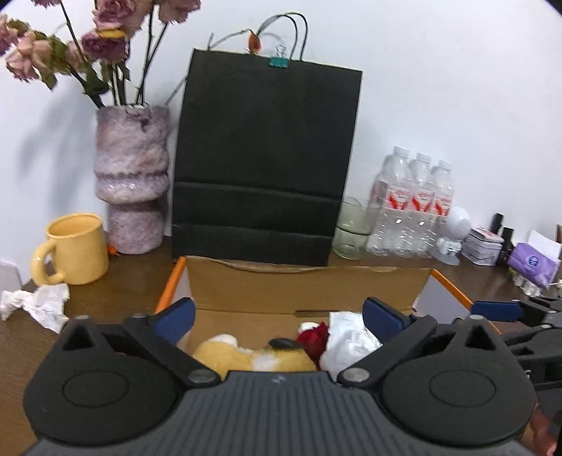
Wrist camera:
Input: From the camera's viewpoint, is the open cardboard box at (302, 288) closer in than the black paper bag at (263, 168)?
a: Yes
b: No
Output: a
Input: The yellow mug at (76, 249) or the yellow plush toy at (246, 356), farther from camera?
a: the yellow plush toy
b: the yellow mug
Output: b
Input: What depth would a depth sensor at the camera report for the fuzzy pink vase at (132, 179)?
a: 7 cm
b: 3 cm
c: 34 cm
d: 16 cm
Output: c
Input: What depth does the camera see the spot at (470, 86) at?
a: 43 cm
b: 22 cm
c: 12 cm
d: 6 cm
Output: a
